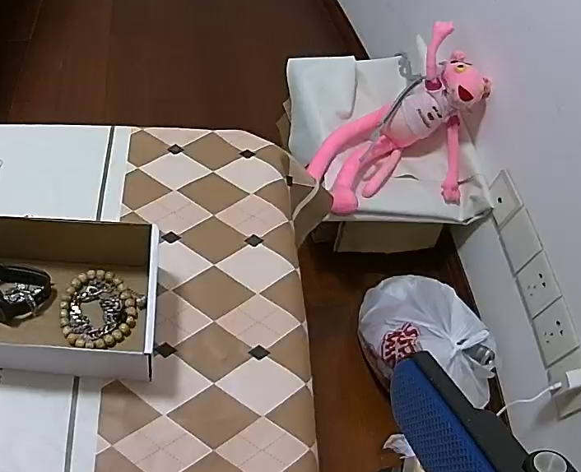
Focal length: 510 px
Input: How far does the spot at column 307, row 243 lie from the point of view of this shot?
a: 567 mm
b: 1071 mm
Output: b: 1071 mm
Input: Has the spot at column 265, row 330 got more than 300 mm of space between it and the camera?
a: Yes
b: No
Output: a: Yes
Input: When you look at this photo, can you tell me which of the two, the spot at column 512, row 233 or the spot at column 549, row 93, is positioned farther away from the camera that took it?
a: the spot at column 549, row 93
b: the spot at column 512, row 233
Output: b: the spot at column 512, row 233
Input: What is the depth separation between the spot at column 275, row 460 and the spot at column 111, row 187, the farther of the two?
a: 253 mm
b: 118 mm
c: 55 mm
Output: b: 118 mm
